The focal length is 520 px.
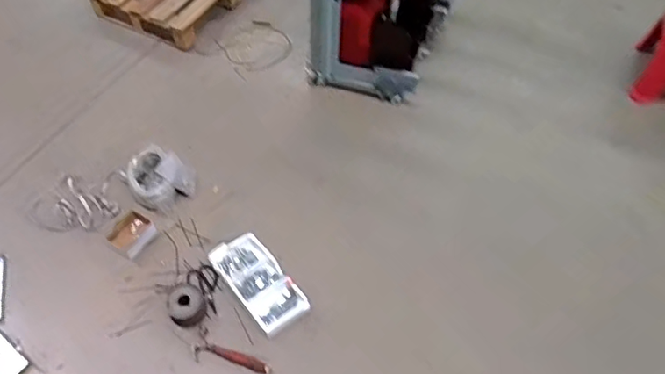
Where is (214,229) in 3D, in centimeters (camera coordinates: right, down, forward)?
(-39.7, 14.2, 170.4)

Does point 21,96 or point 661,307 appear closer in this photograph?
point 661,307

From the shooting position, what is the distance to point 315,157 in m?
2.126

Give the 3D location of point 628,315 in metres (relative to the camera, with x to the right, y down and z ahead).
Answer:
(0.965, 0.431, 1.865)

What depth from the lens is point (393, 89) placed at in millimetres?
2025

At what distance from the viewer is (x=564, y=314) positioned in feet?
6.391

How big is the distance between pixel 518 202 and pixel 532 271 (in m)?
0.254

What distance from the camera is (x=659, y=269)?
1847 mm

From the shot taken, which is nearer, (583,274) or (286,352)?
(286,352)

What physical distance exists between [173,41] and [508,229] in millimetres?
1541

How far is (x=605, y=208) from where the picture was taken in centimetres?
189.4

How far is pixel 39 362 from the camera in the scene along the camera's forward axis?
1.375 metres

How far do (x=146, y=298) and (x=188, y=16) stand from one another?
51.63 inches

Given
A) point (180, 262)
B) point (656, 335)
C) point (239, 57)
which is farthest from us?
point (239, 57)

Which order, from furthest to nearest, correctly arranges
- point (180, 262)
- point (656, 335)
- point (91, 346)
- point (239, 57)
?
point (239, 57) → point (656, 335) → point (180, 262) → point (91, 346)

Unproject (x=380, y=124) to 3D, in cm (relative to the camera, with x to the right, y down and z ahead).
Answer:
(17.4, -23.9, 208.4)

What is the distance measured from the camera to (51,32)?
2.240 meters

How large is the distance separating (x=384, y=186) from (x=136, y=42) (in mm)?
1225

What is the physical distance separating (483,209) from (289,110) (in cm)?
83.6

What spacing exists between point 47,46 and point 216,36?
2.557 ft

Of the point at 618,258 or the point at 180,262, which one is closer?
the point at 180,262

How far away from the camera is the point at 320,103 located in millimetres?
2093

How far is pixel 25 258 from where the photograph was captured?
5.155 ft
